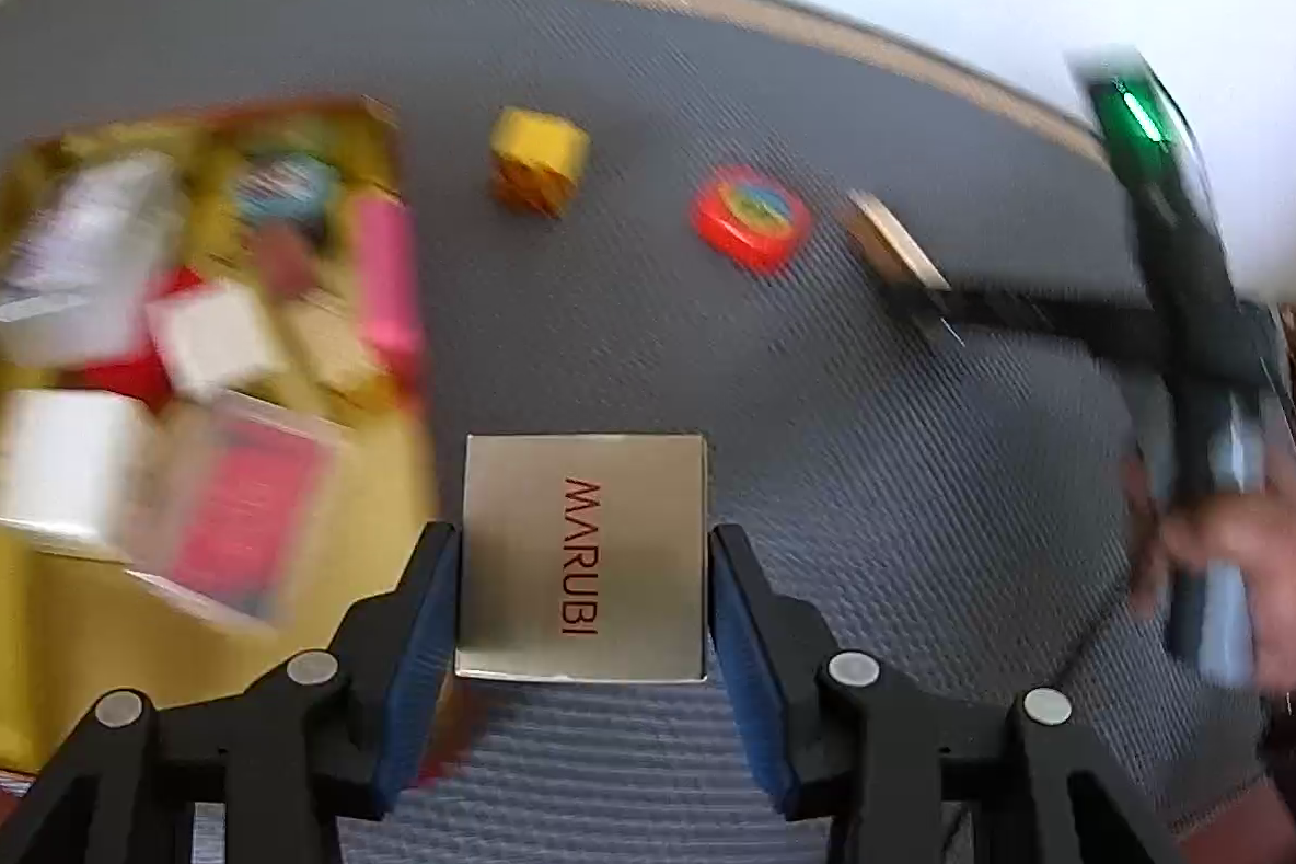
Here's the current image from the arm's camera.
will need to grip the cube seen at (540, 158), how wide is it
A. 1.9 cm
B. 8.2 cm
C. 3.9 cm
C
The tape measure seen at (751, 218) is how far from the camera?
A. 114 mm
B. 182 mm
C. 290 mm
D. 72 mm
C
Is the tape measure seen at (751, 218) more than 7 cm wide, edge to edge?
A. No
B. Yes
A
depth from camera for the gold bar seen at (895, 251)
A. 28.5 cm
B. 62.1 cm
A
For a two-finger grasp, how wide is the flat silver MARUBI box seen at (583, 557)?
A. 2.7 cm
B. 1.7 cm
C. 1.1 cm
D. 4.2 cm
D
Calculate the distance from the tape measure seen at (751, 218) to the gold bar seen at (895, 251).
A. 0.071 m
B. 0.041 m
A
